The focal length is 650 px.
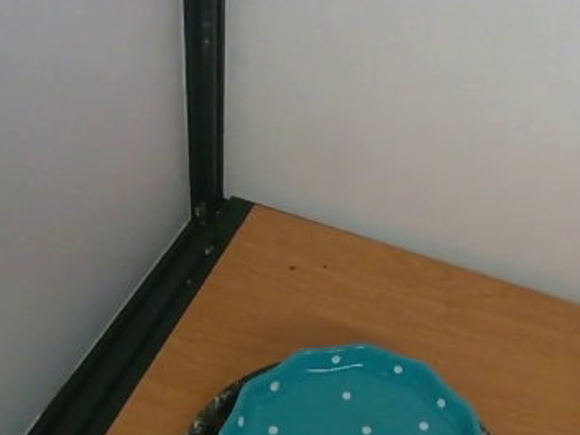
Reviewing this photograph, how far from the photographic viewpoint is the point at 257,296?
642 millimetres

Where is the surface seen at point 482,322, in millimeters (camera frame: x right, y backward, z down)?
(197, -637, 108)

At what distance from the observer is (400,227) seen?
70.7cm

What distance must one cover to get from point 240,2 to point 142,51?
11.1 cm

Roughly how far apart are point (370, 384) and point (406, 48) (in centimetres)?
30.1

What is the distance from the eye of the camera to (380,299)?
2.134ft

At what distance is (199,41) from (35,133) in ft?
0.716

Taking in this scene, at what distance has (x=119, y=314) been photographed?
662 mm

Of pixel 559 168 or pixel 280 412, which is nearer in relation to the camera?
pixel 280 412

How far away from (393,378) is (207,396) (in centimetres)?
16.1

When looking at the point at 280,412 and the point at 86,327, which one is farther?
the point at 86,327

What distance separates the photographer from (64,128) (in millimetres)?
502

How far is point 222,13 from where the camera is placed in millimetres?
628

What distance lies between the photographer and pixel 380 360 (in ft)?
1.671

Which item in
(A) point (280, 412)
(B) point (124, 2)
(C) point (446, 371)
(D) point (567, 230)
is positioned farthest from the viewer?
(D) point (567, 230)

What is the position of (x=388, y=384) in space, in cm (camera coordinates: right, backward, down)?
(7.9, -50.2, 13.4)

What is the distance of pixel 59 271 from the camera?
54.9cm

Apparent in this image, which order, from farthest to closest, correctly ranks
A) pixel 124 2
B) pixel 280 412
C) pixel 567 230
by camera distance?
pixel 567 230
pixel 124 2
pixel 280 412

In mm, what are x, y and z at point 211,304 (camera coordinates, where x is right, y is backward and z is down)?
(-74, -631, 85)

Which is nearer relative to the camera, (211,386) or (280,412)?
(280,412)

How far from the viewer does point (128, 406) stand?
1.777ft

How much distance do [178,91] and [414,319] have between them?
0.327 meters

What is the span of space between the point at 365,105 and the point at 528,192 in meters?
0.183
